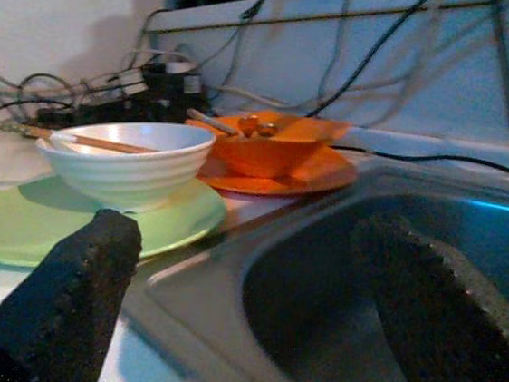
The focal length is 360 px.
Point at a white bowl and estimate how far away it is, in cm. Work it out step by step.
Location: (136, 182)
Opposite edges: (52, 167), (199, 167)
Size in the image = 199 − 52 = 147 px
True size ≈ 12.2 cm
Distance from the camera = focal length × true size / size in the image = 360 × 12.2 / 147 = 29.9 cm
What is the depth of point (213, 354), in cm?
18.8
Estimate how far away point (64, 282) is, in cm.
6.4
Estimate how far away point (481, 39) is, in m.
0.420
